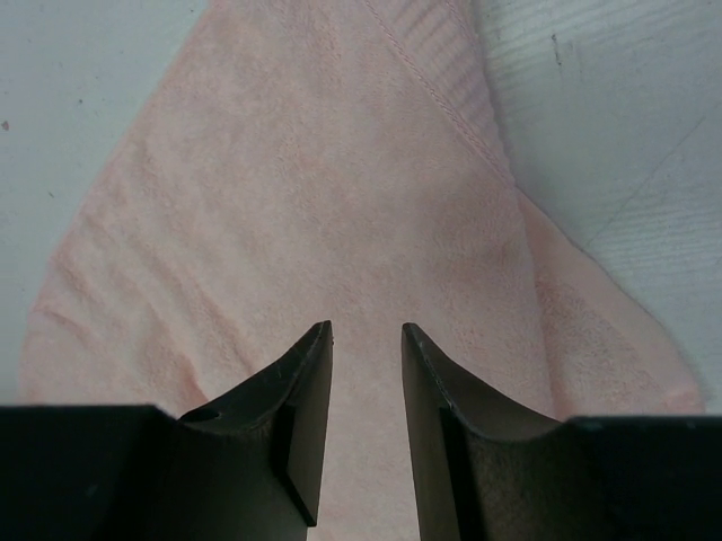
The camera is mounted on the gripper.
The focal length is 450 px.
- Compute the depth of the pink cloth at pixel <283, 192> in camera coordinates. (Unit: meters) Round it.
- 0.22 meters
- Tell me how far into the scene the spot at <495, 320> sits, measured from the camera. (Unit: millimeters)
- 203 millimeters
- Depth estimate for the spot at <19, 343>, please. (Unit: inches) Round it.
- 14 inches
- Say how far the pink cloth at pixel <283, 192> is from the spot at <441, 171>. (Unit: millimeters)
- 78 millimeters
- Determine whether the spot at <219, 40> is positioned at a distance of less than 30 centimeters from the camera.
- Yep
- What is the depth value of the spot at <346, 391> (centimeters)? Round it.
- 25 centimeters
